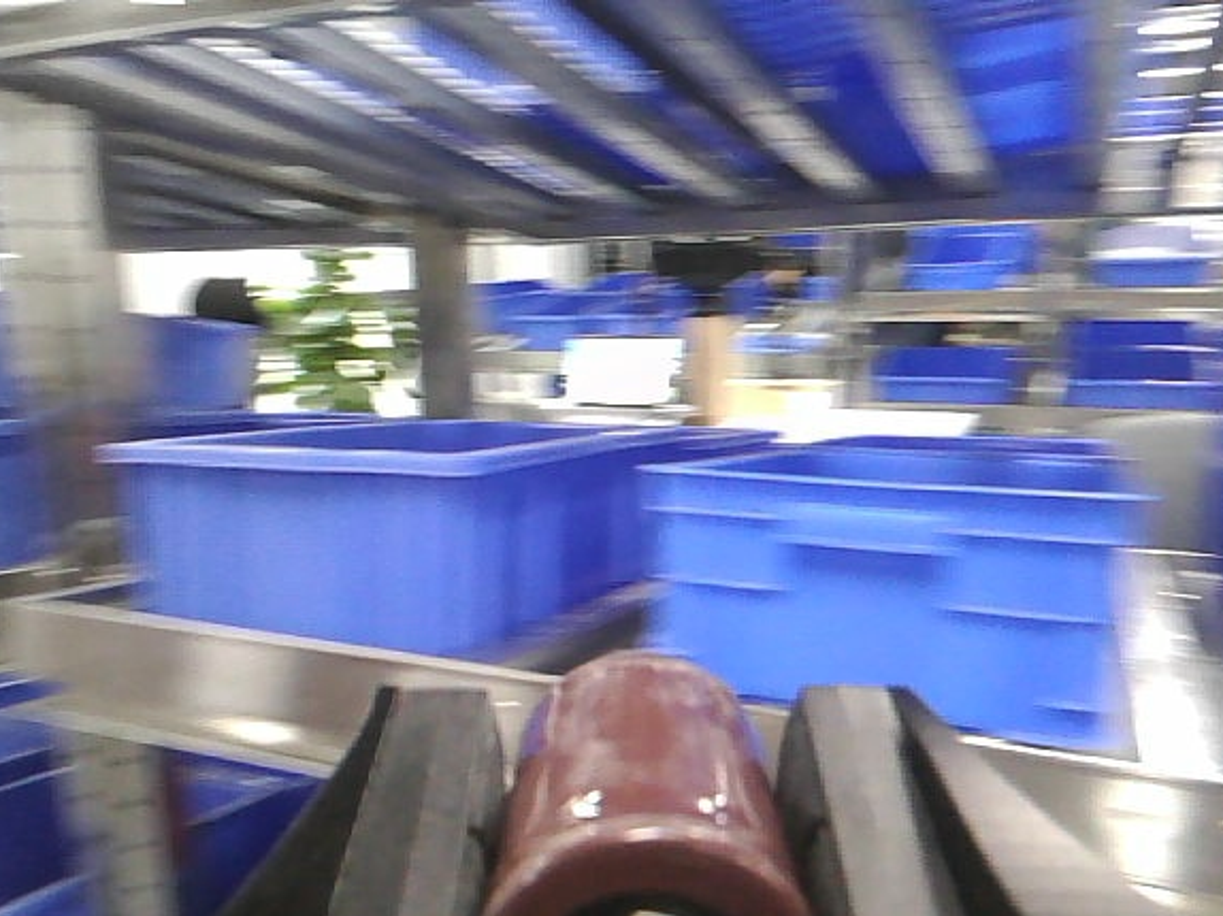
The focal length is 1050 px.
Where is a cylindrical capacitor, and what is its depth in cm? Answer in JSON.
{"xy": [648, 900], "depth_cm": 9.3}
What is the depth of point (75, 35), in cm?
77.9
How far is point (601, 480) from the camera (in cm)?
96.2
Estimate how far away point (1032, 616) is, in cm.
62.1
